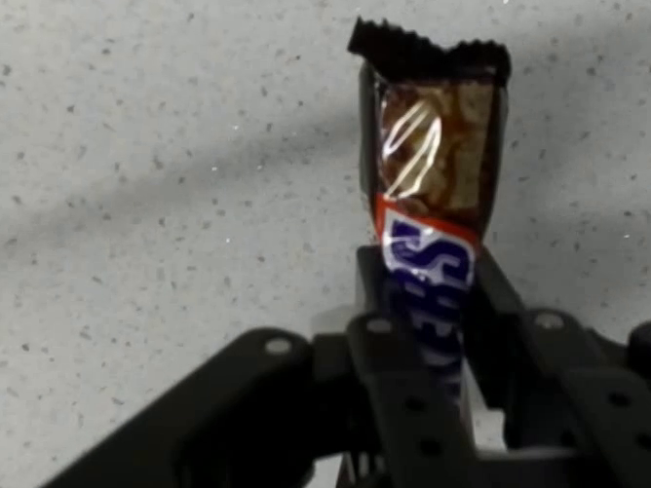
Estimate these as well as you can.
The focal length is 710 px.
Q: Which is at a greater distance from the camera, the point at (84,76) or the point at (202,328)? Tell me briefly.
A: Farther: the point at (202,328)
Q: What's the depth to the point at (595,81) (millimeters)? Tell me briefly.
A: Somewhere near 224 mm.
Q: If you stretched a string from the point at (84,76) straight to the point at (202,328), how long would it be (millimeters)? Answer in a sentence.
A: My estimate is 93 mm.
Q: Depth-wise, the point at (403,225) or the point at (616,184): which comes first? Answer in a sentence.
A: The point at (403,225) sits closer.
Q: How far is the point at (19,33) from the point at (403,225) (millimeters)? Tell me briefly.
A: About 136 mm, straight-line.
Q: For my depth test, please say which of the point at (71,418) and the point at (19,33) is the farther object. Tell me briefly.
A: The point at (71,418).
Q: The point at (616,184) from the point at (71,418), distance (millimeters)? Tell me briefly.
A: About 206 mm, straight-line.
